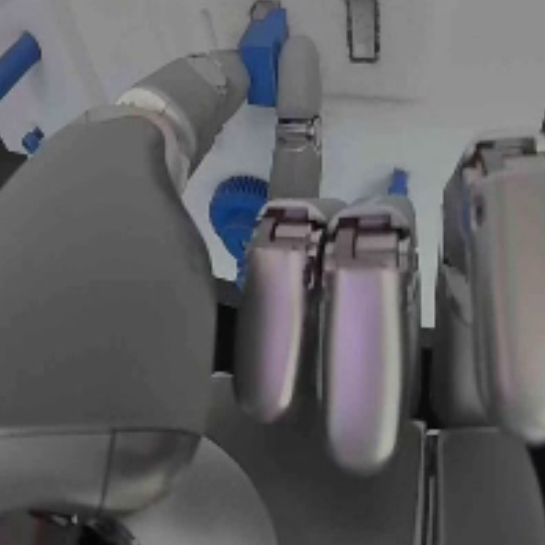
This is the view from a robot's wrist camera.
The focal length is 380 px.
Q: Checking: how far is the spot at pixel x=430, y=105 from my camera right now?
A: about 139 millimetres
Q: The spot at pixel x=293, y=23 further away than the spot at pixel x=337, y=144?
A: nope
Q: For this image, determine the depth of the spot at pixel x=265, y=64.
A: about 121 millimetres
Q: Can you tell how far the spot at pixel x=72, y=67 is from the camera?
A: about 170 millimetres
